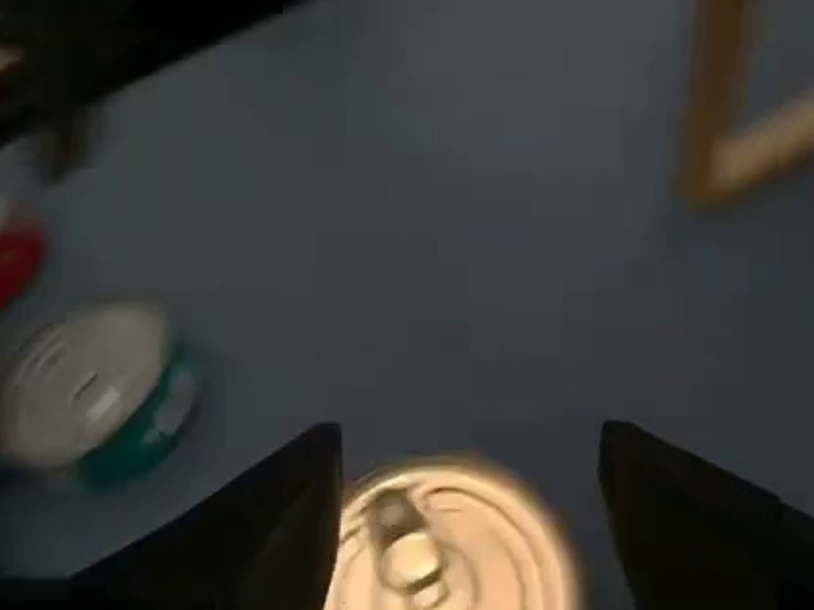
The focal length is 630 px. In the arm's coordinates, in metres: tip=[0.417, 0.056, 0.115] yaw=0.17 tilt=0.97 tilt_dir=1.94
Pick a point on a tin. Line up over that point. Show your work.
Tin: pixel (437, 576)
Where the gripper would land: (531, 558)
Gap right in the image ≈ -0.027 m
Gap up in the image ≈ -0.003 m
Image right, in the arm's axes = (cos(yaw), sin(yaw)) = (cos(0.17), sin(0.17)) = (0.986, 0.169)
Image up, in the arm's axes = (-sin(yaw), cos(yaw)) = (-0.169, 0.986)
Move = gap right × image right + gap up × image up = -0.027 × (0.986, 0.169) + (-0.003) × (-0.169, 0.986) = (-0.026, -0.008) m
Goal = tip + move = (0.417, 0.056) + (-0.026, -0.008) = (0.391, 0.048) m
Length of the move = √((-0.026)² + (-0.008)²) = 0.027 m
Lined up already (within 0.02 m)? 0.027 ≥ 0.02, so no
